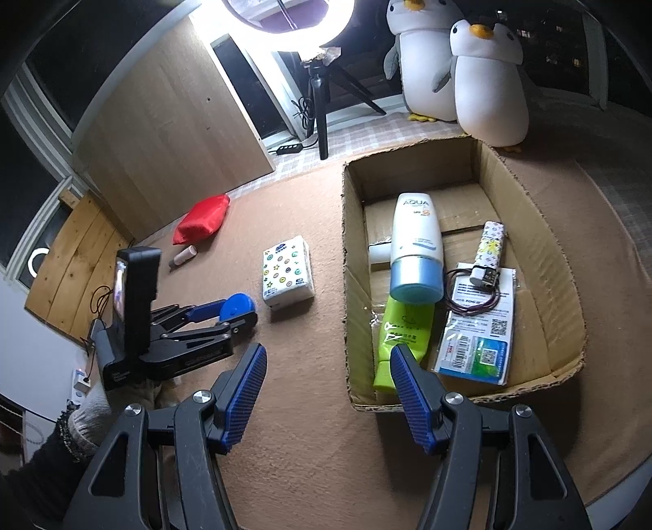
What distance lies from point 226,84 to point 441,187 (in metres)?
0.416

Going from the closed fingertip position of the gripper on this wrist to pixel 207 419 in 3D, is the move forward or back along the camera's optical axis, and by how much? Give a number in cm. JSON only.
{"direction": "back", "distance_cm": 6.1}

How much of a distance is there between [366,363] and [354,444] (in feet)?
0.243

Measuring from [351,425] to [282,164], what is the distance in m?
0.480

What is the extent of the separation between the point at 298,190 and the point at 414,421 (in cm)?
38.4

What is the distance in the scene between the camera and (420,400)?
0.246 ft

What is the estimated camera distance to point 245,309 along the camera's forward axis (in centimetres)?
27.1

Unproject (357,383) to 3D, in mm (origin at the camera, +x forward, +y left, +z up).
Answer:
(156, -20, -66)

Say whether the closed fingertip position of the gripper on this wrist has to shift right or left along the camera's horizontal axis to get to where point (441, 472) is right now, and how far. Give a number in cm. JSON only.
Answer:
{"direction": "right", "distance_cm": 2.8}

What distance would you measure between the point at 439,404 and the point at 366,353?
0.119 meters

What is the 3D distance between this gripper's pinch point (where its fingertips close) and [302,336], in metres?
0.127

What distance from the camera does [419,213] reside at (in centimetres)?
22.8

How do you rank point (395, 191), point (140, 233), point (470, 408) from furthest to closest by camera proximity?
point (140, 233)
point (395, 191)
point (470, 408)

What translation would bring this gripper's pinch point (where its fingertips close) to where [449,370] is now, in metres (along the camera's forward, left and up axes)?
(0.032, -0.088, -0.027)

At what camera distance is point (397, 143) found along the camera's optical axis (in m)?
0.369

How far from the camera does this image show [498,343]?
15.3 cm

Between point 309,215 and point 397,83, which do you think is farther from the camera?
point 397,83

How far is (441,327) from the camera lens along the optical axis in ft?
0.629

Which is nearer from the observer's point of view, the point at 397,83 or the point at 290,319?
the point at 290,319

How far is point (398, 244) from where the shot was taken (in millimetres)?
210

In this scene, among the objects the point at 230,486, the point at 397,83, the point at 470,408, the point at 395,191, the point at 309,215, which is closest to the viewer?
the point at 470,408

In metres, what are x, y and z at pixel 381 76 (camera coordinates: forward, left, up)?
(0.407, -0.120, 0.458)

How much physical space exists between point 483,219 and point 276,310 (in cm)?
25.0

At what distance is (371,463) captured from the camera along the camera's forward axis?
164mm

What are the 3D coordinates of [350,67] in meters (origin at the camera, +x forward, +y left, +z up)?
(0.406, -0.051, 0.482)

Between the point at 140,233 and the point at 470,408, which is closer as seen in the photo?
the point at 470,408

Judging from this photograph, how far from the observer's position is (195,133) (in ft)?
1.322
